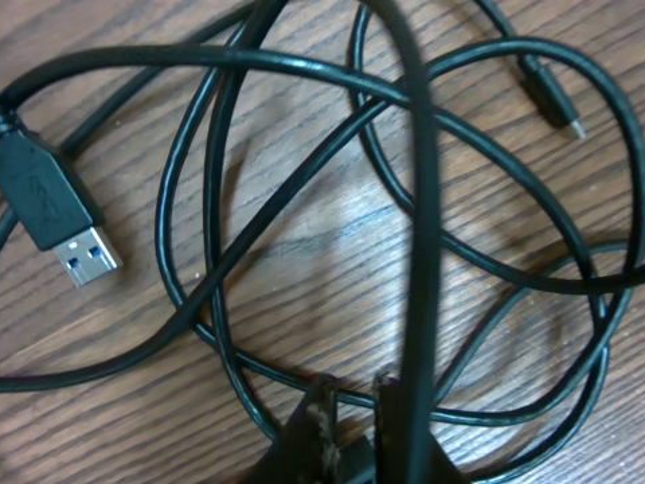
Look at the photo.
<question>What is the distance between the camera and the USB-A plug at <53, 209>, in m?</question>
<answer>0.118 metres</answer>
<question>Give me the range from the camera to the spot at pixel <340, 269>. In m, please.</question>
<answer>0.152 metres</answer>
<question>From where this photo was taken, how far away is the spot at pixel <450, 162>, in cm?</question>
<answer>15.5 centimetres</answer>
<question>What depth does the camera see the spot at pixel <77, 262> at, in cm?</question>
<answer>12.1 centimetres</answer>
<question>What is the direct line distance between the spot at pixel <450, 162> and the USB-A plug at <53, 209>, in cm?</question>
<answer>12.3 centimetres</answer>
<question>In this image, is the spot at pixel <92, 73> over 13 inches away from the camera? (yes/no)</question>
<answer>No</answer>
